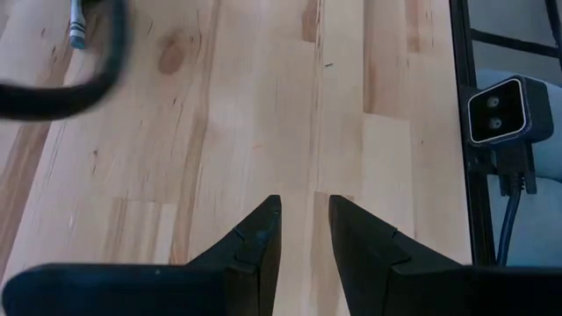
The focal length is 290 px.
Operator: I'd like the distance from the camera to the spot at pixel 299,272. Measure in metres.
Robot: 0.195 m.
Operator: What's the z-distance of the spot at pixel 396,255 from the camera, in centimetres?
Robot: 6.1 cm.
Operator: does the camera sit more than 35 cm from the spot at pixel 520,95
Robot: No.
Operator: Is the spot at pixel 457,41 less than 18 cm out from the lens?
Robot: No.
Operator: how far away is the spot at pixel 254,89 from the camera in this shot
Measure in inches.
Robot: 8.7 in.
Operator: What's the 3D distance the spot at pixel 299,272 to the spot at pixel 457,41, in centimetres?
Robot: 26.4 cm.
